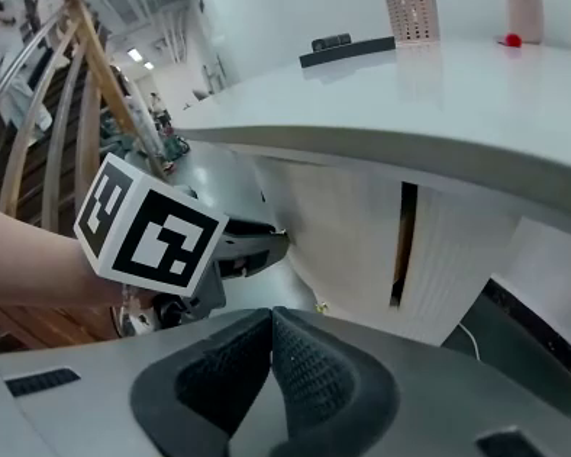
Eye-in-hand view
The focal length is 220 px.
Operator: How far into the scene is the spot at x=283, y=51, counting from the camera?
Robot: It's about 39.9 in away.
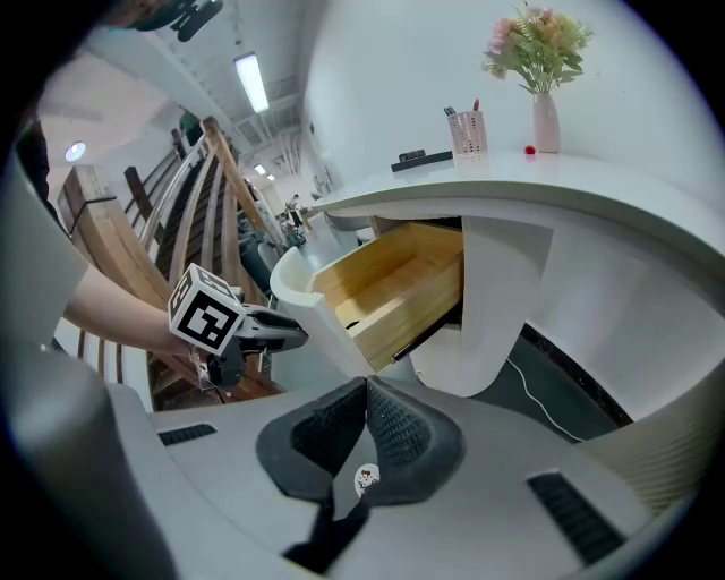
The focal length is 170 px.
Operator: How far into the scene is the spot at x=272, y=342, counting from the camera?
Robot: It's about 8.3 in away.
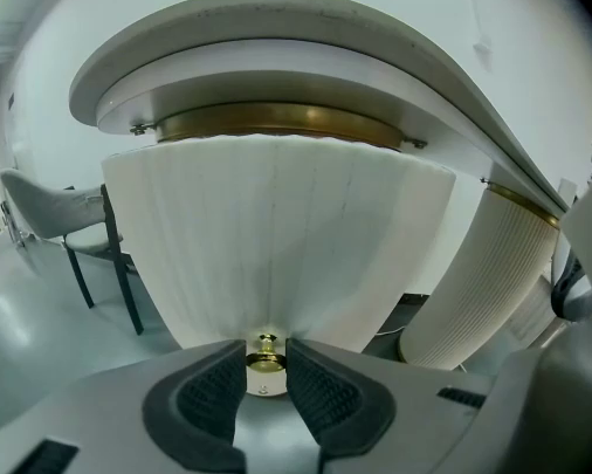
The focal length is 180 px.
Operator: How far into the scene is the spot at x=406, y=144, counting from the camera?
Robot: It's about 8.2 in away.
